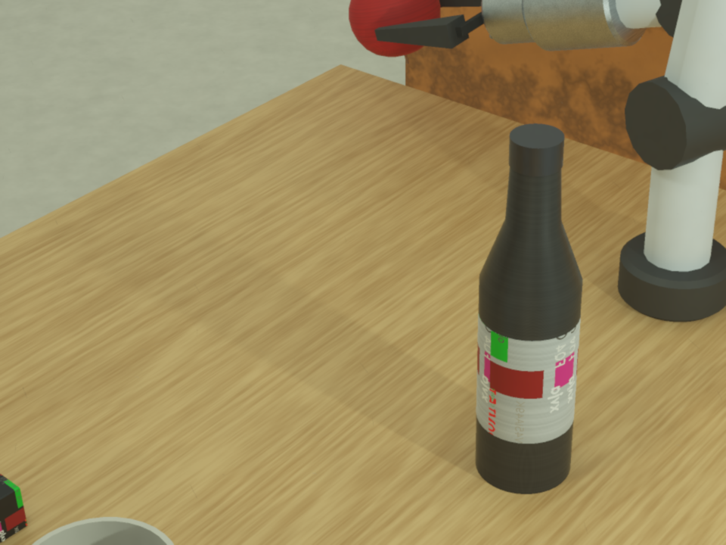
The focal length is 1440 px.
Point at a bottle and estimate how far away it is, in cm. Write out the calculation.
Pixel: (528, 326)
Endpoints: (479, 306), (580, 311)
Apparent size = √((580 − 479)² + (311 − 306)²) = 101 px
Actual size ≈ 5.8 cm
Depth = focal length × actual size / apparent size = 1440 × 5.8 / 101 = 82.7 cm
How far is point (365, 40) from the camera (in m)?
1.267
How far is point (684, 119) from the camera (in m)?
0.951
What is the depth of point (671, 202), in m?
1.007
